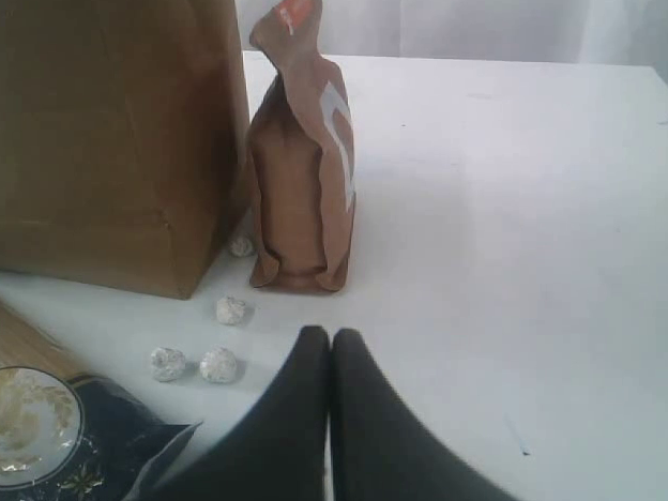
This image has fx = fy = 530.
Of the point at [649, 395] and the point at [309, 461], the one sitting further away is the point at [649, 395].
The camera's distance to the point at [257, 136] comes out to 29 cm.
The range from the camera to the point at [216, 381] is 32 cm.
